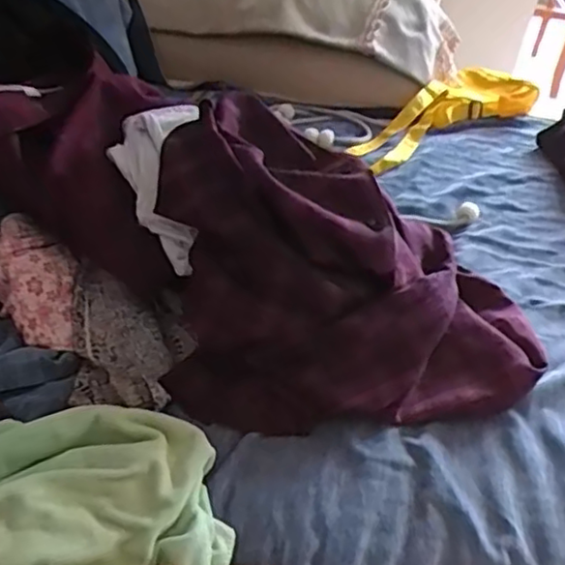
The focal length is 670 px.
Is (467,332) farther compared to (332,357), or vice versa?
(467,332)

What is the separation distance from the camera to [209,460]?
1.787 ft

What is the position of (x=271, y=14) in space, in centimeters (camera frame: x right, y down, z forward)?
(-1.8, -43.2, 108.9)

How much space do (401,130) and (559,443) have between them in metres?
0.567

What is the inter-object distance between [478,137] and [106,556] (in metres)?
0.821

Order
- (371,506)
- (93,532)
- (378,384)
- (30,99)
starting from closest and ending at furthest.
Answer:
(93,532) < (371,506) < (378,384) < (30,99)

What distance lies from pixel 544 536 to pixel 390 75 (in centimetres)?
74.4

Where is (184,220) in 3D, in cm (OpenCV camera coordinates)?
(-9.2, -5.8, 62.8)

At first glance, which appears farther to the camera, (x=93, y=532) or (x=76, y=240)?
(x=76, y=240)

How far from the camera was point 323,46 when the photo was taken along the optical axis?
3.422ft

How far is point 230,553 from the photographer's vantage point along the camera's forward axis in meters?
0.525

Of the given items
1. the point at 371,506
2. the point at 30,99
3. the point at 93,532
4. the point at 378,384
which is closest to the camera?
the point at 93,532

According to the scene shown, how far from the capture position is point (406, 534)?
0.541m

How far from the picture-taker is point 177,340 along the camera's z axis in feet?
2.219

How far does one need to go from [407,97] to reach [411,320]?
557 mm

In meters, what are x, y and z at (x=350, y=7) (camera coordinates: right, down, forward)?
(0.117, -0.474, 1.167)

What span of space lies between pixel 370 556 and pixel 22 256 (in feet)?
1.400

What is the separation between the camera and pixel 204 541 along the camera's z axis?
50.9cm

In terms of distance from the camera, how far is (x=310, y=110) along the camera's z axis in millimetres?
1051

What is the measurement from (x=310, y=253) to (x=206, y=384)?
15.9 cm

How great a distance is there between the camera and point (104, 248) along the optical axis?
0.694m

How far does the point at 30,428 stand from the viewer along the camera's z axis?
0.549 meters
